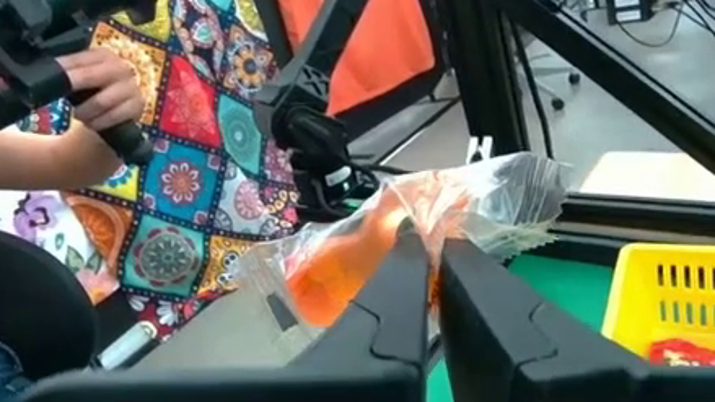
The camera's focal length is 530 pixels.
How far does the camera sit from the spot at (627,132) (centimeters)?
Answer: About 210.4 centimeters.
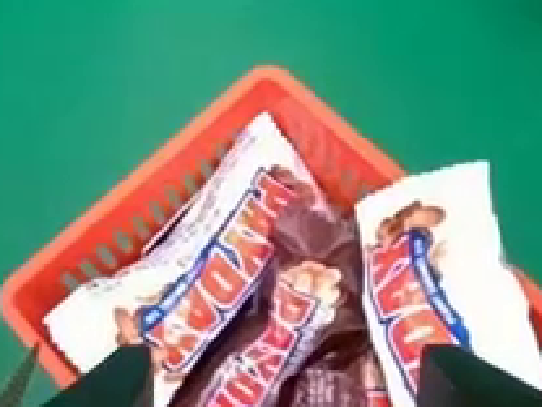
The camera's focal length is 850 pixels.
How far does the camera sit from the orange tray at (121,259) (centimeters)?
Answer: About 26.4 centimeters.
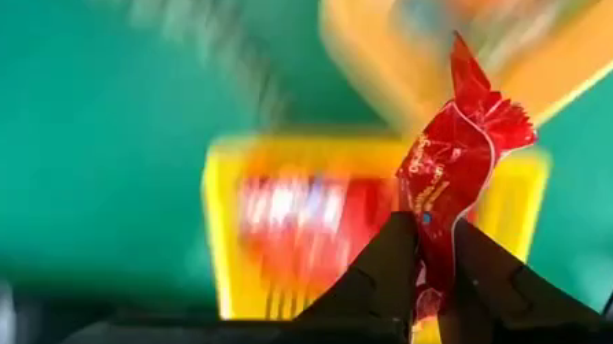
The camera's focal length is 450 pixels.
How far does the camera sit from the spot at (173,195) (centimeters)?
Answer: About 27.2 centimeters.
